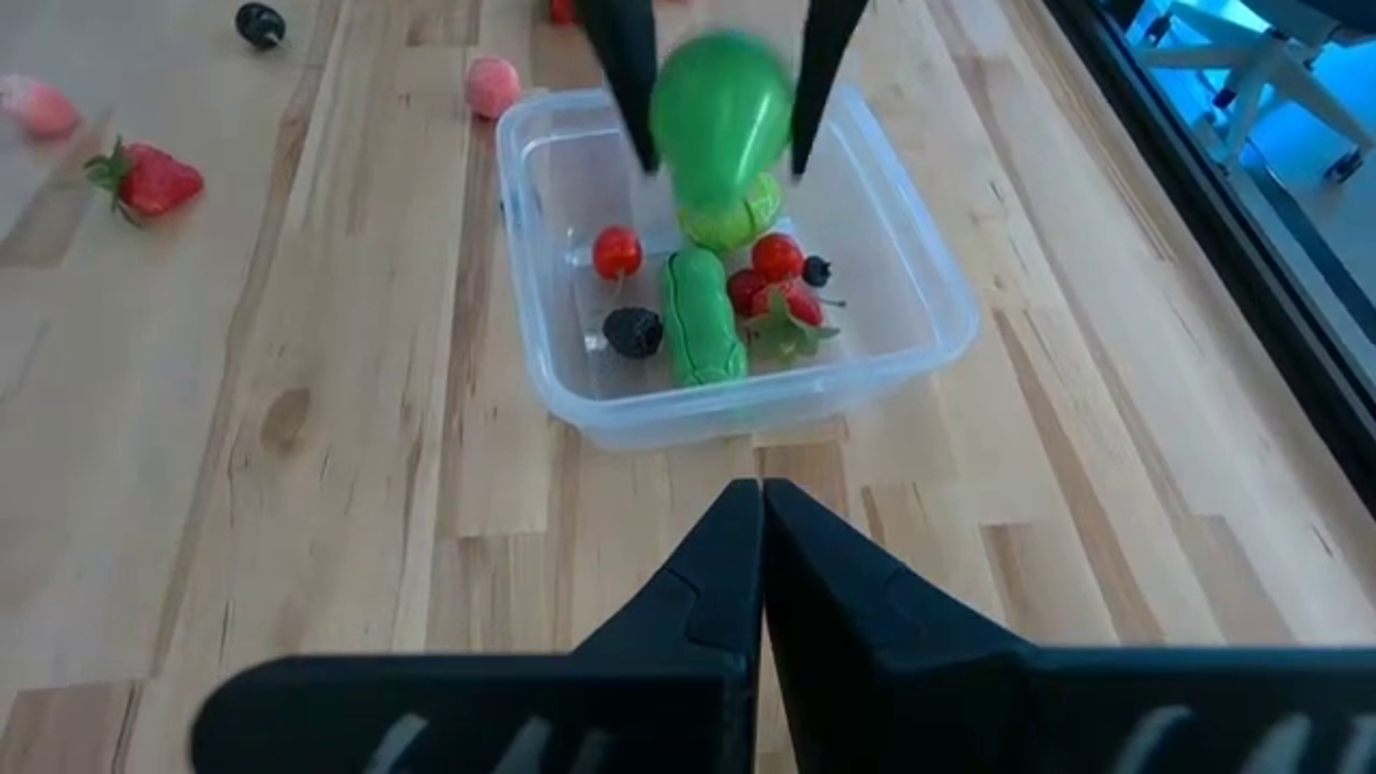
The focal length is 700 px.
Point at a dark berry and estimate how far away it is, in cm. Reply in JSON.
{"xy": [633, 330], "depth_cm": 31.6}
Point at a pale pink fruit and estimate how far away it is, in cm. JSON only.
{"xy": [35, 104], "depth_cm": 35.2}
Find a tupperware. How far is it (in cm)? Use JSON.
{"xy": [581, 190], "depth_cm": 34.0}
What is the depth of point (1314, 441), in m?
0.34
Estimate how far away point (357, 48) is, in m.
0.42
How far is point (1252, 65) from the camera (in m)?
2.09
